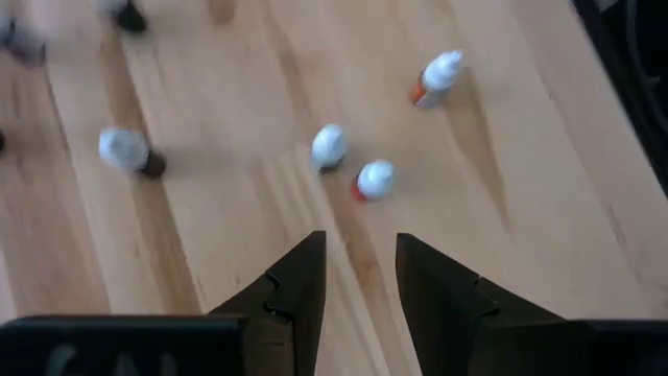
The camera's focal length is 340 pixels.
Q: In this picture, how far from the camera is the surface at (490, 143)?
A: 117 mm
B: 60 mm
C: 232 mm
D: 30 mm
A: C: 232 mm
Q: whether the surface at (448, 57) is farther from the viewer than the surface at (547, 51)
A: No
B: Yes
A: A: No
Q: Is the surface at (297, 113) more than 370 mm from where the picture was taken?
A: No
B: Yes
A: A: No
